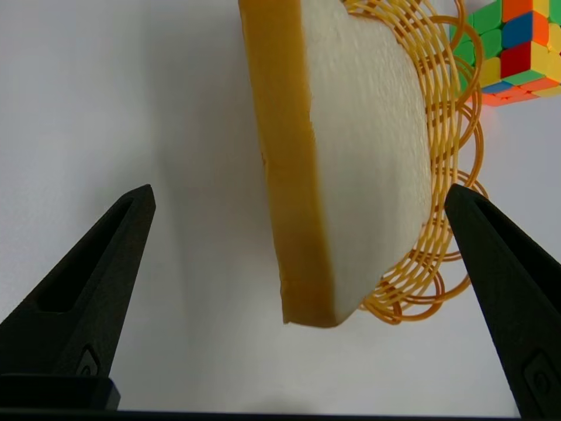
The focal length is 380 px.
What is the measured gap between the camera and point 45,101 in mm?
152

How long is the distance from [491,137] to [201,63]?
24.6cm

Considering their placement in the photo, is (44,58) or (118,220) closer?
(118,220)

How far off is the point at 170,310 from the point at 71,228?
0.058 metres

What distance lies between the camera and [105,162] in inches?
6.46

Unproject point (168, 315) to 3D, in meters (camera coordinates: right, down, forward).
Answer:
(-0.054, 0.050, 0.178)

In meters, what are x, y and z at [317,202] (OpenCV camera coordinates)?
(0.011, -0.003, 0.117)

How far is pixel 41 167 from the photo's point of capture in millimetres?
151

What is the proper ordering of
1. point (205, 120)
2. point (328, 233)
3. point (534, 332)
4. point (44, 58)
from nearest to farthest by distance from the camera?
point (534, 332) → point (328, 233) → point (44, 58) → point (205, 120)

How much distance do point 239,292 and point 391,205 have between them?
90 mm

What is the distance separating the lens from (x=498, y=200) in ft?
1.043

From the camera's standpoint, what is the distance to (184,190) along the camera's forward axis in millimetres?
182

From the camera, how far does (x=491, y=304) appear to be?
0.093 m

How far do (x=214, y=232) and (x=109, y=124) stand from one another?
0.228 feet

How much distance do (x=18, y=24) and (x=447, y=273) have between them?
29.2cm

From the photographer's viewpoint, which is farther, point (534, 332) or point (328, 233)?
point (328, 233)

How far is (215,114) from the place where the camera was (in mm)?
191

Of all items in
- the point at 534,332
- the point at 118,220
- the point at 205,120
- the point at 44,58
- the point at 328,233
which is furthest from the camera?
the point at 205,120

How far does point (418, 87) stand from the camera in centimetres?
20.6

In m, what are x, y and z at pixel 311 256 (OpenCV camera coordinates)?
(0.010, 0.015, 0.120)

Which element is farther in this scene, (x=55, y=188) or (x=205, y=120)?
(x=205, y=120)

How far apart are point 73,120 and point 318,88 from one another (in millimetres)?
107

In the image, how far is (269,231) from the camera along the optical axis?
206mm
